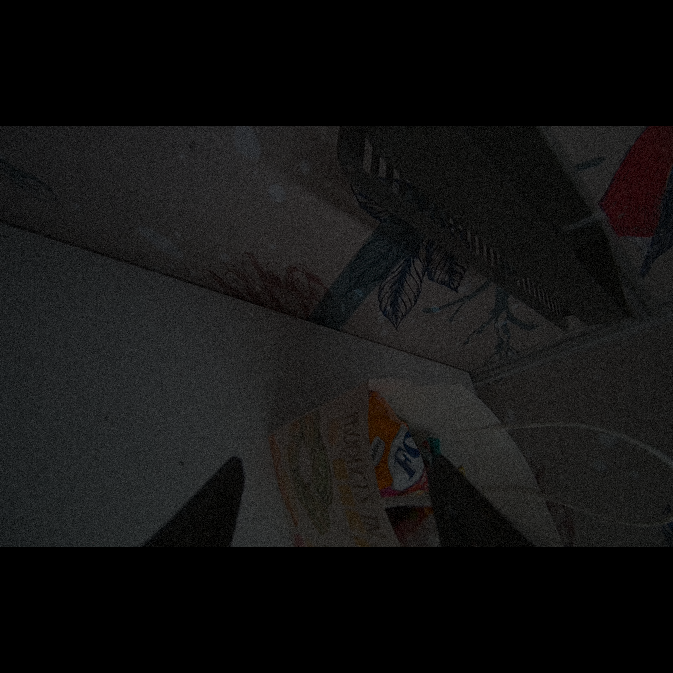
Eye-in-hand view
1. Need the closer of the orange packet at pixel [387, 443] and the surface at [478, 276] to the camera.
Of the orange packet at pixel [387, 443] and the surface at [478, 276], the lower depth value goes to the orange packet at pixel [387, 443].
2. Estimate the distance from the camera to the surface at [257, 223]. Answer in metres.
From the viewpoint of this photo, the surface at [257, 223] is 0.354 metres away.
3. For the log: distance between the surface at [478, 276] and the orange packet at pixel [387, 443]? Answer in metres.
The surface at [478, 276] and the orange packet at pixel [387, 443] are 0.421 metres apart.
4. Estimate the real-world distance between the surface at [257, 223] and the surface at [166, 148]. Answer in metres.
The actual distance between the surface at [257, 223] and the surface at [166, 148] is close to 0.123 metres.
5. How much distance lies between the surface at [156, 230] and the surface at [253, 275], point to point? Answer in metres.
distance from the surface at [156, 230] to the surface at [253, 275] is roughly 0.147 metres
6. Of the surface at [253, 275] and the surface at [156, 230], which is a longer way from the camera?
For the surface at [253, 275] versus the surface at [156, 230], the deeper object is the surface at [253, 275].
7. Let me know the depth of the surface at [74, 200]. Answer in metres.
Measured from the camera, the surface at [74, 200] is 0.307 metres away.
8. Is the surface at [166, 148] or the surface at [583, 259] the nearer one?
For the surface at [166, 148] versus the surface at [583, 259], closer to the camera is the surface at [166, 148].
